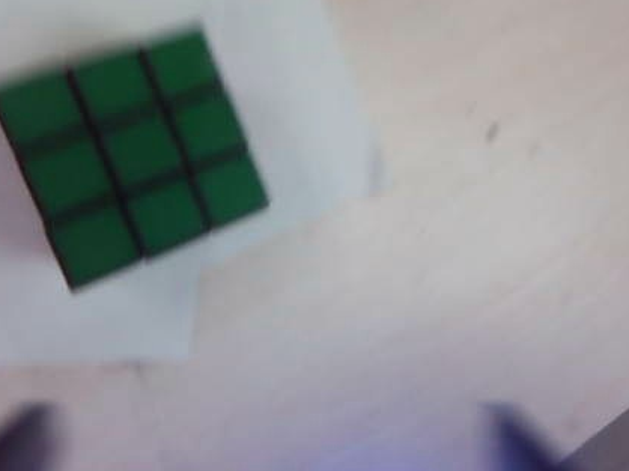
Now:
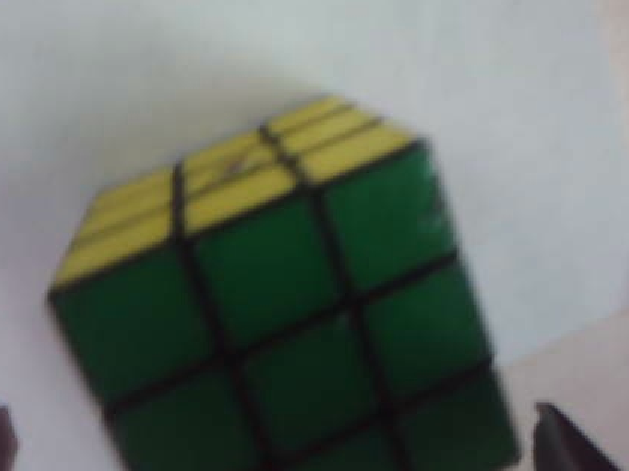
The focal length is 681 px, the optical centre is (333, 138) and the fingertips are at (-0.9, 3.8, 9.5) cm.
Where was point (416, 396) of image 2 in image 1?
[204, 162]
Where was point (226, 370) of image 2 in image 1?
[92, 139]
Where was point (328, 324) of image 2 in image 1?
[151, 117]
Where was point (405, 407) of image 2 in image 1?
[198, 168]
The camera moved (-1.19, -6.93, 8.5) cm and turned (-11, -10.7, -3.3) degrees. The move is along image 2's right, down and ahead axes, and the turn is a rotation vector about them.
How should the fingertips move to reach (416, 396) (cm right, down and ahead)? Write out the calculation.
In image 1: (204, 162)
Lens distortion: small
Without the rotation = (204, 162) rotated by (11, 10.7, 3.3) degrees = (335, 27)
Disparity in y = 27 - 396 = -369 px
Pixels from centre = 27 - 138 = -111 px
Depth = (focal length * move down - pixels from centre * move ahead) / disparity = (681 * (-6.93) - (-111) * 8.5) / (-369) = (-4719.33 - (-943.5)) / (-369) = -3775.83 / (-369) = 10.2 cm
Right of the camera = (x - centre x) * depth / focal length = (416 - 333) * 10.2 / 681 = 1.2 cm
Down from the camera = (y - centre y) * depth / focal length = (396 - 138) * 10.2 / 681 = 3.9 cm
From the fingertips = (right, down, depth) - fingertips = (1.2, 3.9, 10.2) - (-0.9, 3.8, 9.5) = (2.1, 0.1, 0.7) cm
Is that point where the fingertips would close? maybe
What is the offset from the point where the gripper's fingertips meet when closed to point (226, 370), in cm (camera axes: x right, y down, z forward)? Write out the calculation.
In image 1: (92, 139)
Lens distortion: small
Without the rotation = (92, 139) rotated by (11, 10.7, 3.3) degrees = (229, -1)
Disparity in y = -1 - 370 = -371 px
Pixels from centre = -1 - 138 = -139 px
Depth = (focal length * move down - pixels from centre * move ahead) / disparity = (681 * (-6.93) - (-139) * 8.5) / (-371) = (-4719.33 - (-1181.5)) / (-371) = -3537.83 / (-371) = 9.5 cm
Right of the camera = (x - centre x) * depth / focal length = (226 - 333) * 9.5 / 681 = -1.5 cm
Down from the camera = (y - centre y) * depth / focal length = (370 - 138) * 9.5 / 681 = 3.2 cm
From the fingertips = (right, down, depth) - fingertips = (-1.5, 3.2, 9.5) - (-0.9, 3.8, 9.5) = (-0.6, -0.6, 0.0) cm
Is that point where the fingertips would close? yes
